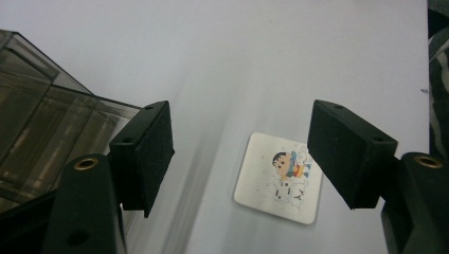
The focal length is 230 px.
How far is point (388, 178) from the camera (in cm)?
7.4
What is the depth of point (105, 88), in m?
0.230
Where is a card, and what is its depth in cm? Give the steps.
Pixel: (277, 177)
Opposite edges: (241, 166), (319, 187)
Size in pixels = √((319 - 241)² + (187 - 166)²) = 81 px
True size ≈ 5.9 cm
Distance = focal length × true size / size in pixels = 230 × 5.9 / 81 = 16.8 cm
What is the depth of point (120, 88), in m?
0.228
